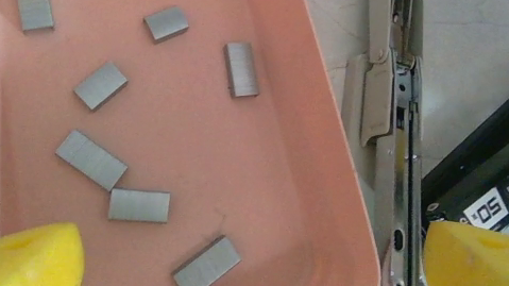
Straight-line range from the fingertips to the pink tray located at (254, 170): 104 mm.
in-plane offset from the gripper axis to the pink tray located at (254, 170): Right by 2 mm, down by 49 mm.
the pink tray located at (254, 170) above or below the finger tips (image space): Above.
